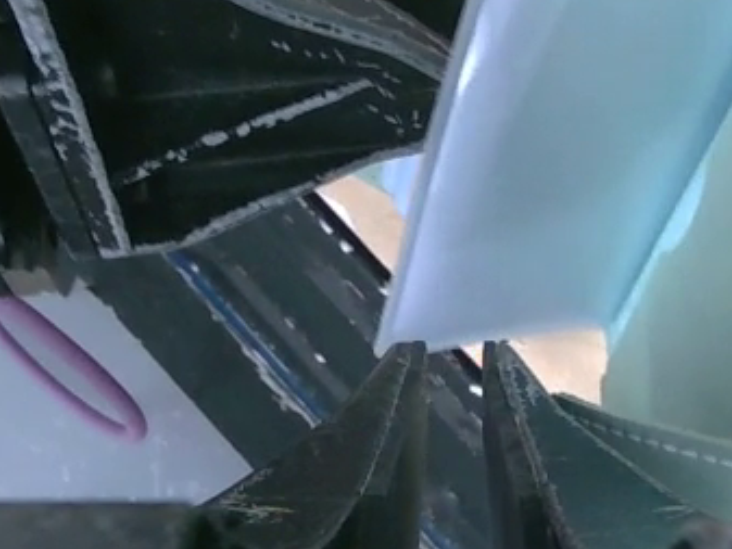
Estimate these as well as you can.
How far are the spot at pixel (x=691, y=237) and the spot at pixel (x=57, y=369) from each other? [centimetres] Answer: 29.2
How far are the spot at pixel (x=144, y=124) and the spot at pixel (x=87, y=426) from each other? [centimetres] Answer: 27.2
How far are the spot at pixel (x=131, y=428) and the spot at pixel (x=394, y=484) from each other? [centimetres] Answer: 29.2
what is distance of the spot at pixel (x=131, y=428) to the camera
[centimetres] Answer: 36.0
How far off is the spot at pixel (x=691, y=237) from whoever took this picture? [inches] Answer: 6.3
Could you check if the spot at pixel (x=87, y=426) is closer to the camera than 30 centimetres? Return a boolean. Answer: False
